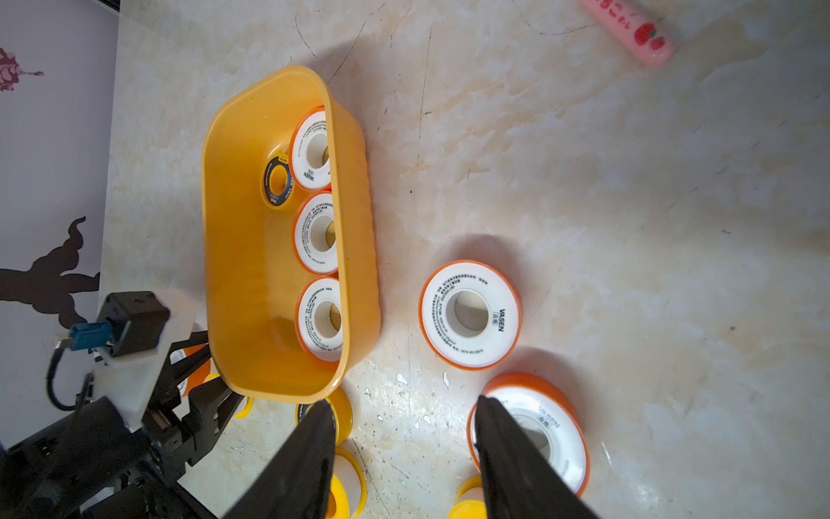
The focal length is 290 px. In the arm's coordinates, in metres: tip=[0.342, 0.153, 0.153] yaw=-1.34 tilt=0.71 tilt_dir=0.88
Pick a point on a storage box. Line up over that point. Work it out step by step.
Storage box: at (242, 234)
Where the gripper would land: (485, 343)
Error right in the picture ~ -0.252 m
Error up in the picture ~ 0.082 m
Picture right, in the arm's axes = (cos(yaw), sin(yaw)) = (cos(-1.34), sin(-1.34)) = (0.229, -0.973)
Picture up, in the arm's axes = (-sin(yaw), cos(yaw)) = (0.973, 0.229)
Move = error right * picture right + error up * picture up = -0.252 * (0.229, -0.973) + 0.082 * (0.973, 0.229) = (0.022, 0.264) m
New position = tip + move = (0.342, 0.153) + (0.022, 0.264) = (0.364, 0.417) m
Length of the move = sqrt(0.022**2 + 0.264**2) = 0.265 m
Lined up before the move (within 0.02 m)? 0.265 >= 0.02, so no
